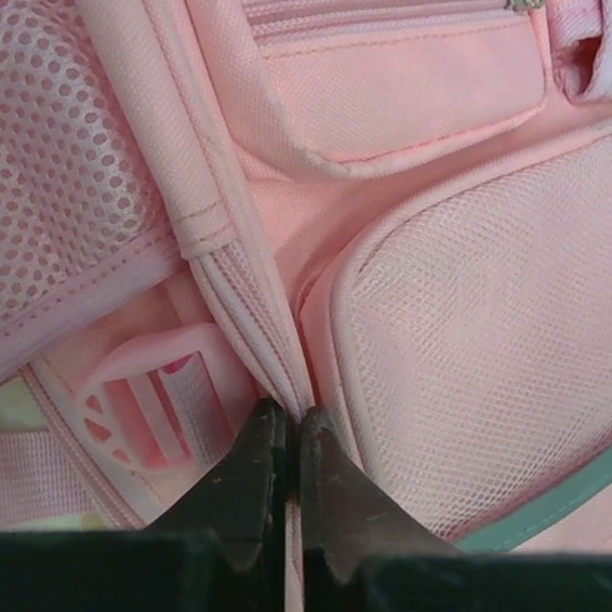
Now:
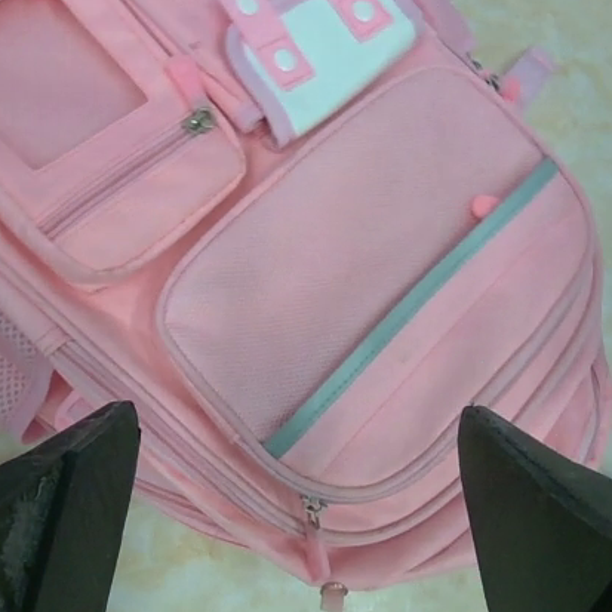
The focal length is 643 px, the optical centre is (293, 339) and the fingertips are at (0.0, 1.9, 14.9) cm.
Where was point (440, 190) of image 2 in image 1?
out of view
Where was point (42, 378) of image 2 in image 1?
[111, 285]
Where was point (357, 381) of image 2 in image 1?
[571, 516]
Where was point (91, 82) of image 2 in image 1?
out of view
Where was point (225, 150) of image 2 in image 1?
[533, 58]
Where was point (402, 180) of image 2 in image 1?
out of view
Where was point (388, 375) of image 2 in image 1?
[600, 521]
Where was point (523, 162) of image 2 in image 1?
out of view
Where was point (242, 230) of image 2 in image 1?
[506, 199]
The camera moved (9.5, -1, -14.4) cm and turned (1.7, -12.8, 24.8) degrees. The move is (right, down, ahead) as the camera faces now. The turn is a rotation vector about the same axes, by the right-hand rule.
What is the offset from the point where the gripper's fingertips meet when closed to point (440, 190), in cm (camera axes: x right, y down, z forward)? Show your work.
Match in image 1: out of view, so can't triangulate
Depth ~ 32.1 cm
Right of the camera = (x - centre x) * depth / focal length = (440 - 293) * 32.1 / 643 = 7.3 cm
Down from the camera = (y - centre y) * depth / focal length = (190 - 339) * 32.1 / 643 = -7.4 cm
From the fingertips = (right, down, depth) - fingertips = (7.3, -7.4, 32.1) - (0.0, 1.9, 14.9) = (7.3, -9.3, 17.2) cm
Between the fingers? no
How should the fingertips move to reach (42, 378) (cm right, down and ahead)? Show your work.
Match in image 1: (111, 285)
Lens distortion: small
Without the rotation = (111, 285) rotated by (-1.7, 12.8, -24.8) degrees = (254, 354)
Shift in x = 254 - 42 = 212 px
Pixels from centre = 254 - 293 = -39 px
Depth = (focal length * move right - pixels from centre * move ahead) / shift = (643 * 9.5 - (-39) * (-14.4)) / 212 = (6108.5 - 561.6) / 212 = 5546.9 / 212 = 26.2 cm
Right of the camera = (x - centre x) * depth / focal length = (42 - 293) * 26.2 / 643 = -10.2 cm
Down from the camera = (y - centre y) * depth / focal length = (378 - 339) * 26.2 / 643 = 1.6 cm
From the fingertips = (right, down, depth) - fingertips = (-10.2, 1.6, 26.2) - (0.0, 1.9, 14.9) = (-10.2, -0.3, 11.3) cm
Between the fingers? no
